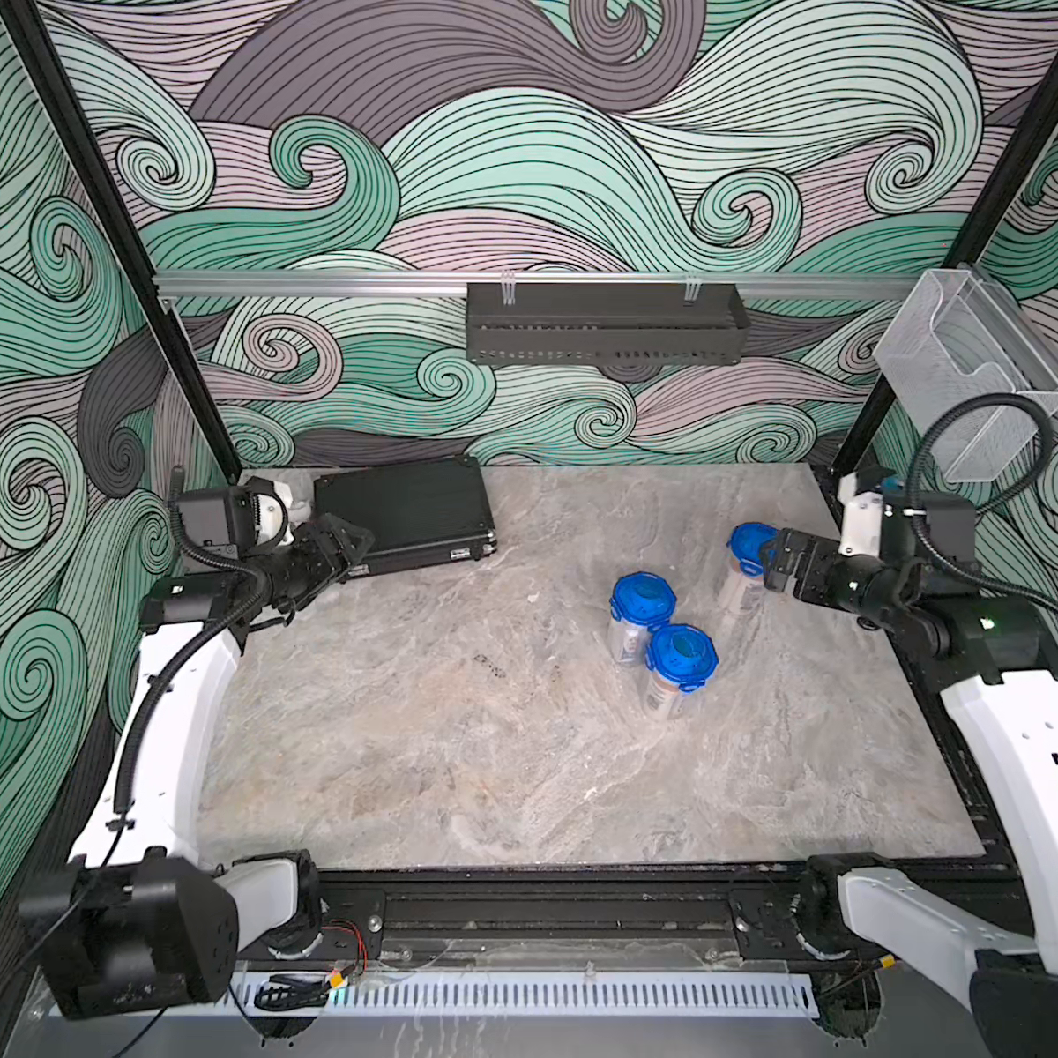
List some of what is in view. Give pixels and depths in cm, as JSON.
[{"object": "black ribbed case", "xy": [428, 512], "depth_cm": 113.4}]
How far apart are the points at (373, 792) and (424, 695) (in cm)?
14.9
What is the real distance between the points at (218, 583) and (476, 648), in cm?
51.2
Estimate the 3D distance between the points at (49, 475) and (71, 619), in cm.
18.9
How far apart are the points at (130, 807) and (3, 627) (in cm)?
45.3
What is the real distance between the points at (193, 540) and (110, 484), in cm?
43.9
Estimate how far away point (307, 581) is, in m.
0.682
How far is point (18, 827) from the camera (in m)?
0.736
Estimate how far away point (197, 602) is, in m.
0.524
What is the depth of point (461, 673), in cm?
96.7
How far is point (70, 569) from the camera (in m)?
0.827
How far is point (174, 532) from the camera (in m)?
0.572
